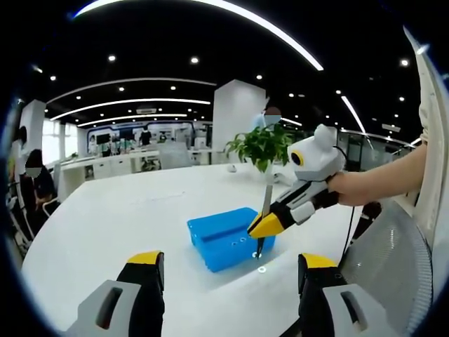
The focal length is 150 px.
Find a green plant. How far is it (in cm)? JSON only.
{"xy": [264, 145], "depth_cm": 71.0}
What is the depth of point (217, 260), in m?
0.224
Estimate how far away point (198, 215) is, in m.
0.439
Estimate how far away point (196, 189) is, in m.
0.678
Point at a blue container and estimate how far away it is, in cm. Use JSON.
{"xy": [222, 240], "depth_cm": 32.4}
